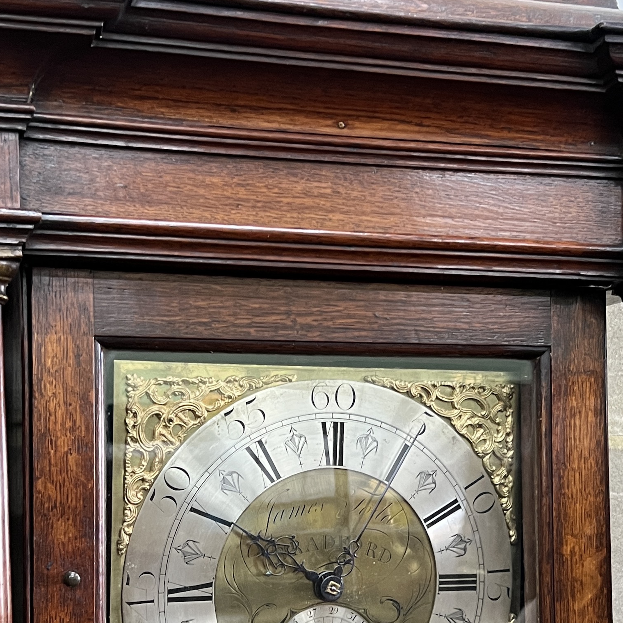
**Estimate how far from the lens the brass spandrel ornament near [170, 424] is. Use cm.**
109.5 centimetres

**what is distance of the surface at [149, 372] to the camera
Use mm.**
1092 millimetres

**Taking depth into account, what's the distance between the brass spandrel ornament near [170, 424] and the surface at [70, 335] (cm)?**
8.7 centimetres

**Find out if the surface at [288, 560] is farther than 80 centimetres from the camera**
yes

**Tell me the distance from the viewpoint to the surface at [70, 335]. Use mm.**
1064 millimetres

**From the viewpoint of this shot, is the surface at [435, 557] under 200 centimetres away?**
yes

